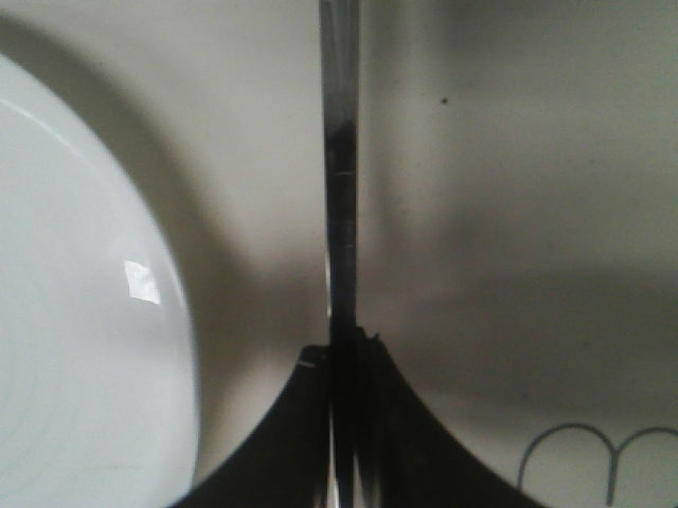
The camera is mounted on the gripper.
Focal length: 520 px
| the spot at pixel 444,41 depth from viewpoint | 130 mm |
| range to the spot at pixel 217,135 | 137 mm |
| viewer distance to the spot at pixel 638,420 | 140 mm |
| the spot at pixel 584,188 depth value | 132 mm |
